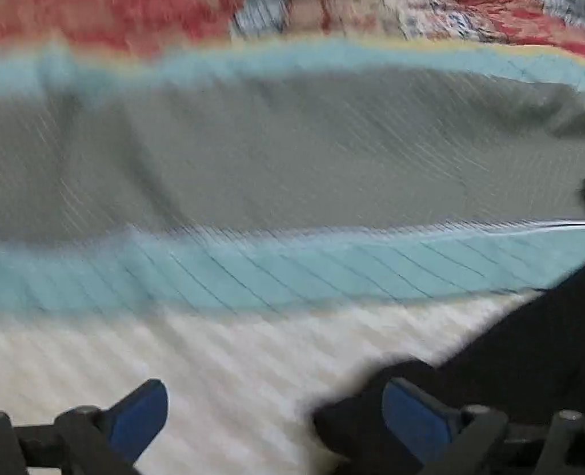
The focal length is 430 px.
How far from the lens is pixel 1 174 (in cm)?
44.2

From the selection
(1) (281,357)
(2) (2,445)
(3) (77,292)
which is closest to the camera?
(2) (2,445)

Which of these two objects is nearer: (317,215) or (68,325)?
(68,325)

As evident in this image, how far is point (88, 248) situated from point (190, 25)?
44.7cm

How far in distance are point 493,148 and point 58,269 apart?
0.537 meters

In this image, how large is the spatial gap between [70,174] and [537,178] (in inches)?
22.36

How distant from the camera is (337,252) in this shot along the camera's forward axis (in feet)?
1.343

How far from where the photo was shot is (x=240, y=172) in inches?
18.34

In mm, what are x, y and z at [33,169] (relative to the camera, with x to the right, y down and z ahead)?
(-317, -93, 454)

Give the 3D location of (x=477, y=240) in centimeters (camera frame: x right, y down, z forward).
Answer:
(18.9, 0.0, 40.9)

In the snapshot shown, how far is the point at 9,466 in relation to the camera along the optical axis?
0.060 m

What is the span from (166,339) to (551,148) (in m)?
0.524

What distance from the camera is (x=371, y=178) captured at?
0.467 meters

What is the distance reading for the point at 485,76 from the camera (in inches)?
19.39

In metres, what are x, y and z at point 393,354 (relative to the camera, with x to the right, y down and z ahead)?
(0.080, 0.091, 0.321)

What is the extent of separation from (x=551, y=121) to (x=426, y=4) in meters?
0.375

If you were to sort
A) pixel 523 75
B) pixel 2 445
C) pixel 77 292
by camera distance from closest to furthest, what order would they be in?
pixel 2 445, pixel 77 292, pixel 523 75

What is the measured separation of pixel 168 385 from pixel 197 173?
239 mm

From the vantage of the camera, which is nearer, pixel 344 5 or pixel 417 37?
pixel 417 37

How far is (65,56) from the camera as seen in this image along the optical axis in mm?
521

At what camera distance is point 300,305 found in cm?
36.7

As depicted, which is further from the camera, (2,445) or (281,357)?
(281,357)

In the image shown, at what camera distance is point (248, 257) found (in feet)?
1.339
